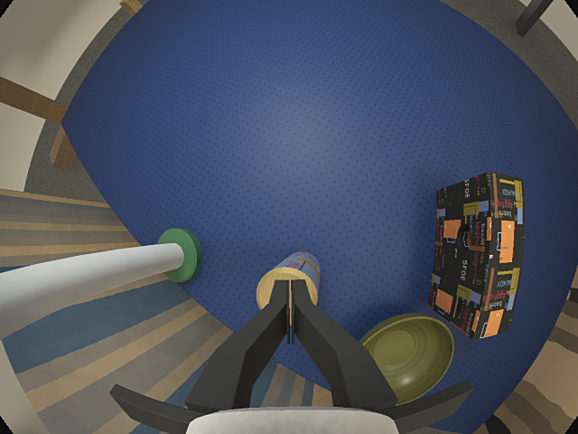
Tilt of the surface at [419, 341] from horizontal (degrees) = 29
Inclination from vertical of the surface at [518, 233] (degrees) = 90
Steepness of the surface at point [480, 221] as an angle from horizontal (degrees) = 90
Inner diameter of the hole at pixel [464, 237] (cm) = 3.4
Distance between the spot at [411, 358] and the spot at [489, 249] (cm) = 22.4
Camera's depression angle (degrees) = 80
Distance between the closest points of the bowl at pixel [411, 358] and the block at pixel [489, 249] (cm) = 0.6
